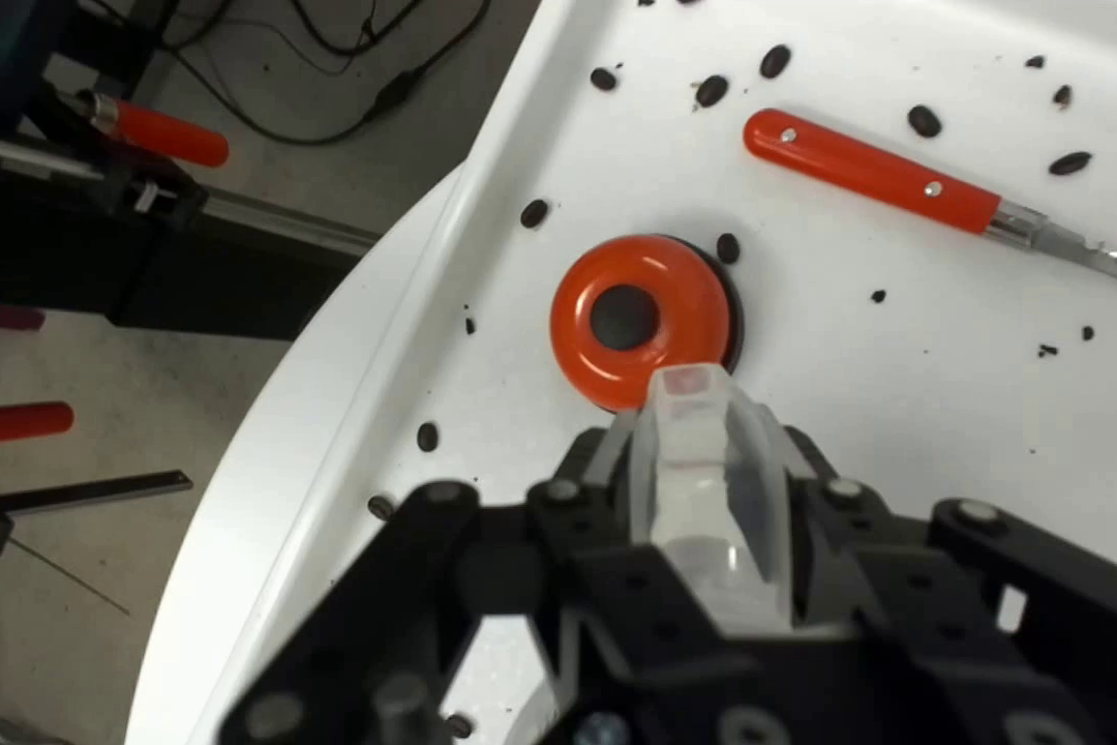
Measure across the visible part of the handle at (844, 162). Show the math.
Actual size: about 8.6 cm
Opposite edges: (745, 125), (992, 217)
Size in pixels = sqrt((992 - 745)^2 + (217 - 125)^2) = 264 px
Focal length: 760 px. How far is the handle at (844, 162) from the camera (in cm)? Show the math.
Depth = focal length * actual size / size in pixels = 760 * 8.6 / 264 = 24.8 cm
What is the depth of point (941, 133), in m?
0.26
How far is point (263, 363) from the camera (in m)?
1.23
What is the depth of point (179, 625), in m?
0.37
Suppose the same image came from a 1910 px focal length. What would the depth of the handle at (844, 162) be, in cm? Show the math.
Depth = focal length * actual size / size in pixels = 1910 * 8.6 / 264 = 62.2 cm
